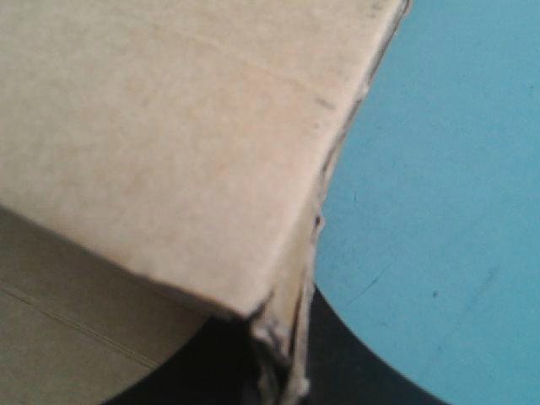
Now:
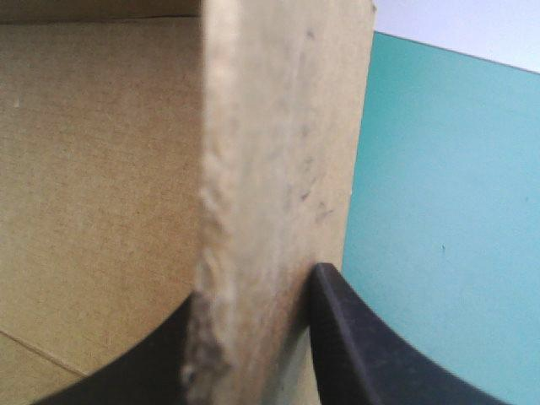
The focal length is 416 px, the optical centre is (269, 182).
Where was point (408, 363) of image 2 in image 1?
on the gripper
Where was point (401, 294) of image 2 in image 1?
[470, 130]
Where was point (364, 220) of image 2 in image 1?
[433, 36]
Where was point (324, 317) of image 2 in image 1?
on the gripper
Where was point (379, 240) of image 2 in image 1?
[449, 62]
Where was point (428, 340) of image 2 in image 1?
[497, 186]
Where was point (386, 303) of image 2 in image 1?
[451, 138]
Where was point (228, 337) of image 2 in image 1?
moved
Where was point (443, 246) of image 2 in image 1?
[525, 82]
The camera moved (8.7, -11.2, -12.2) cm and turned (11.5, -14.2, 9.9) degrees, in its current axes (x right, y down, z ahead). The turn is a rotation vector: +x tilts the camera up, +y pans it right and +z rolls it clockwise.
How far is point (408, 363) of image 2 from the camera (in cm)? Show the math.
Match in image 1: it moves with the camera, so can't triangulate
Estimated depth ≈ 7.2 cm
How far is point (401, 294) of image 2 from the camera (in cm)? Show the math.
Match in image 1: (470, 130)
Lens distortion: small
Without the rotation = (470, 130) rotated by (-11.5, 14.2, -9.9) degrees = (606, 163)
Disparity in x = 606 - 401 = 205 px
Pixels from centre = 606 - 269 = 337 px
Depth = (focal length × move right - pixels from centre × move ahead) / disparity = (416 × 8.7 - 337 × (-12.2)) / 205 = (3619.2 - (-4111.4)) / 205 = 7730.6 / 205 = 37.7 cm
